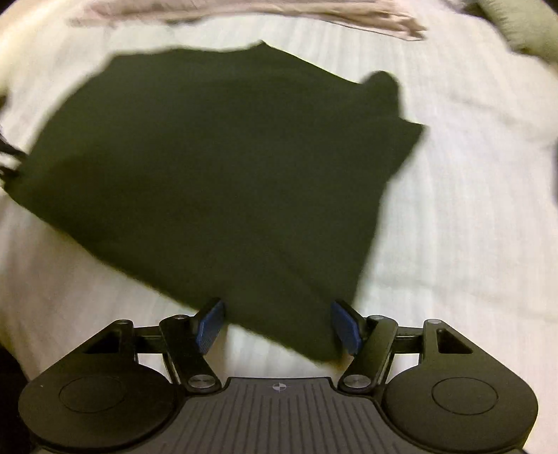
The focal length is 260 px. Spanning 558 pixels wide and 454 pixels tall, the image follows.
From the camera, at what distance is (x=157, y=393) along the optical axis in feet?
0.157

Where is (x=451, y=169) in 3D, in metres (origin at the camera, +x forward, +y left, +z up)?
(0.247, -0.196, 0.069)

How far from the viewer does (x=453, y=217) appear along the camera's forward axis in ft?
0.734

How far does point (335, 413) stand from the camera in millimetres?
45

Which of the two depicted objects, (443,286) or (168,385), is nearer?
(168,385)

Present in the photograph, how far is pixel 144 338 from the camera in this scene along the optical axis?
0.266 feet

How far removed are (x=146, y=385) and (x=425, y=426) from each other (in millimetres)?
66

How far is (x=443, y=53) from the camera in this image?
0.368 m

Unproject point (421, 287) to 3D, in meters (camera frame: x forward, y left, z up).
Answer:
(0.198, -0.123, -0.050)

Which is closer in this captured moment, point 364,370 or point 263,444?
point 263,444

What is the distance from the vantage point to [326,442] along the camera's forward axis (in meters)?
0.037

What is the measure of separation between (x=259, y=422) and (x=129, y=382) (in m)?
0.035

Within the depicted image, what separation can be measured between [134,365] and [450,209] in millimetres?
280

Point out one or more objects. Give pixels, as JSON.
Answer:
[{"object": "band", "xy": [244, 11]}, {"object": "garment", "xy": [208, 167]}]

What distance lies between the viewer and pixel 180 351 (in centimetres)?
7.1

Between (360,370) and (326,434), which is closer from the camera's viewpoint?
(326,434)

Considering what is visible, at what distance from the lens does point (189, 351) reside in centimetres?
7.1
